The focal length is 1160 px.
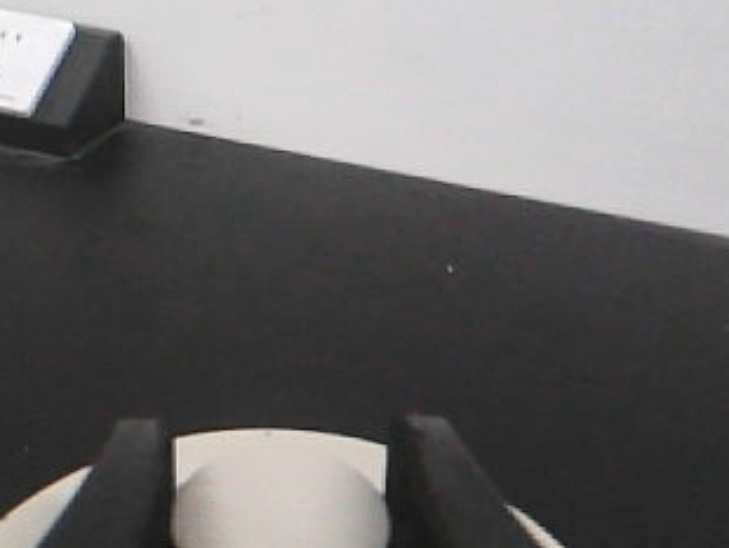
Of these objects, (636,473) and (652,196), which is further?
(652,196)

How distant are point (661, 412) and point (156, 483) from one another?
0.52 metres

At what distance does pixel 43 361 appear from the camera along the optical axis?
57.7cm

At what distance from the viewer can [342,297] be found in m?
0.66

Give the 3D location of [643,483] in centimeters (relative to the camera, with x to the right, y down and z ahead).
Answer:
(12.5, 9.4, 54.4)

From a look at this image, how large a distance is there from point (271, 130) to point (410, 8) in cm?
14.2

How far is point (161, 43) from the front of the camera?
0.84 metres

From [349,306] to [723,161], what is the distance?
0.916 feet

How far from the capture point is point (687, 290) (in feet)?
2.34

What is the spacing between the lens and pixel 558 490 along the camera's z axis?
53.2 cm

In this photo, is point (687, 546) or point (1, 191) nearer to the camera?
point (687, 546)

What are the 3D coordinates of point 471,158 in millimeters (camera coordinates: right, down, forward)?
(74, -81, 814)

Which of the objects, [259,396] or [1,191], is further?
[1,191]

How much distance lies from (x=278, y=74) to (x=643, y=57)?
0.25 meters

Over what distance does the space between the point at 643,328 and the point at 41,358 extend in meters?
0.33

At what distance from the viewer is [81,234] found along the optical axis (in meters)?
0.70

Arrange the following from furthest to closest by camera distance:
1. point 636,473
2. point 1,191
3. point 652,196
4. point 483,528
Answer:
point 652,196 → point 1,191 → point 636,473 → point 483,528

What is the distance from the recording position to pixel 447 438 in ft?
0.39

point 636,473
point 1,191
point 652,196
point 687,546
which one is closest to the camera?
point 687,546

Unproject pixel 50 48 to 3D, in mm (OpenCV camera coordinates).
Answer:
(-228, -165, 823)

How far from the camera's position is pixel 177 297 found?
25.41 inches

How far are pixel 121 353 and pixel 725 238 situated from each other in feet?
1.36

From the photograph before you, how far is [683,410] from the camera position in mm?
599
